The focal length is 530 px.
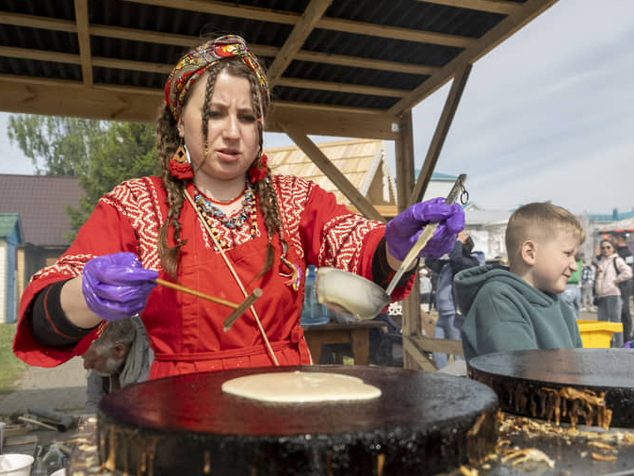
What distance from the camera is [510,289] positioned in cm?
211

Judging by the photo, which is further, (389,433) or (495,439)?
(495,439)

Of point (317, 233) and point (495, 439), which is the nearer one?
point (495, 439)

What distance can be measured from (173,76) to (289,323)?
76 centimetres

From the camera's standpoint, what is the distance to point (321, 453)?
0.63 m

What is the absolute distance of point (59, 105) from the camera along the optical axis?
15.5 feet

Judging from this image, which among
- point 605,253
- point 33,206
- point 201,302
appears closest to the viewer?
point 201,302

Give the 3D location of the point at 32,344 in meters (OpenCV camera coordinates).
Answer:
(-0.62, 0.23, 1.17)

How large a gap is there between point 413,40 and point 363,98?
1237 millimetres

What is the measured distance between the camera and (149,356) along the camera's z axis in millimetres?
2665

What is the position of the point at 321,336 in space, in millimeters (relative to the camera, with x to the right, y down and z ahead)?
(44, 886, 4709)

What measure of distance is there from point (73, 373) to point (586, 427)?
1116cm

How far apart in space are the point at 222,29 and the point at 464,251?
390cm

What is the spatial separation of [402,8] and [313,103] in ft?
5.84

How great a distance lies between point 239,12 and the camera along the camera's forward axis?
371 cm

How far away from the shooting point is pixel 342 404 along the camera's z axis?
2.67 feet

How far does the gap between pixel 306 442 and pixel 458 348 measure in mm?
4397

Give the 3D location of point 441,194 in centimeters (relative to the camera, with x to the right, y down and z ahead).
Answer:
(838, -292, 3520)

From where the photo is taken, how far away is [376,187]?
10.5 meters

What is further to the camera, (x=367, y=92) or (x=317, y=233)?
(x=367, y=92)

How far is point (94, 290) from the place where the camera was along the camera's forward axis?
3.46 feet

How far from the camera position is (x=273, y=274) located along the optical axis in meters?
1.46

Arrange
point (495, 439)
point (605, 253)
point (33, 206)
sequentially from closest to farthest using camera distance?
point (495, 439) → point (605, 253) → point (33, 206)
